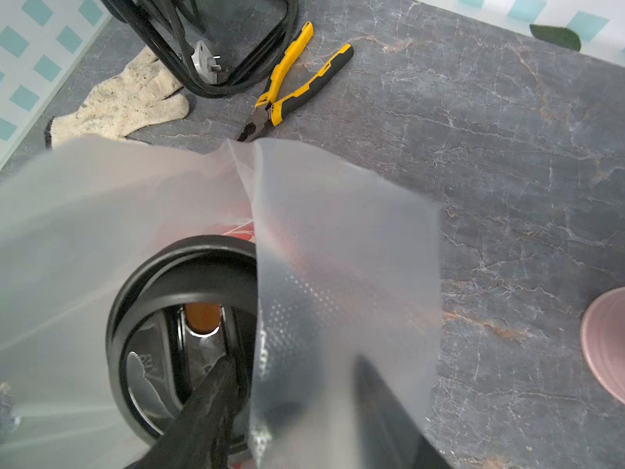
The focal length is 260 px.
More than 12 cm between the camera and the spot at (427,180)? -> Yes.
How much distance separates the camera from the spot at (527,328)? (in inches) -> 9.7
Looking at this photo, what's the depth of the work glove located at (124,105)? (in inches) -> 13.4
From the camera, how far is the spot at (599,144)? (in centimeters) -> 27.1
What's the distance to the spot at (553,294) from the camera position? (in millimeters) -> 250
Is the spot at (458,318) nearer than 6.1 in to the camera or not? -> No.
